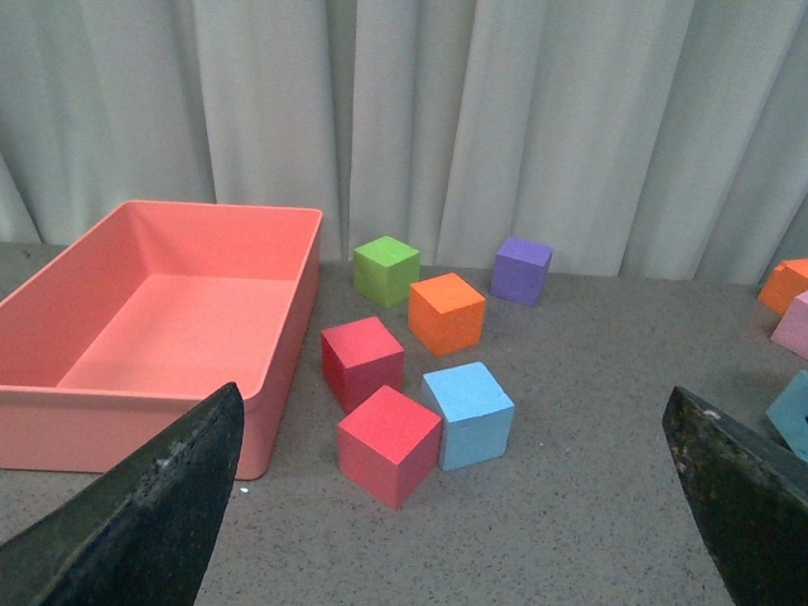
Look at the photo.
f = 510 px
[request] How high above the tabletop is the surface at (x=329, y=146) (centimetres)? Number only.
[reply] 16.3
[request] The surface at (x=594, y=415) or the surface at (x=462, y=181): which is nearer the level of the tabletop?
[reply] surface at (x=594, y=415)
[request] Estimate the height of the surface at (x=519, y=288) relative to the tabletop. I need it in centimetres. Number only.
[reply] 2.2
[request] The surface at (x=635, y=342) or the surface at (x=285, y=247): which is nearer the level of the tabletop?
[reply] surface at (x=635, y=342)
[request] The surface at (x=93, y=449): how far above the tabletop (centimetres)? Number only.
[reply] 3.6
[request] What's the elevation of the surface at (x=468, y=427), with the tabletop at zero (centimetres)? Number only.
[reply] 5.0
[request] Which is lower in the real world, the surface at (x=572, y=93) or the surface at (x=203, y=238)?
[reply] surface at (x=203, y=238)
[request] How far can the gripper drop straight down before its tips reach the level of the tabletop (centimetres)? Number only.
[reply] 27.9
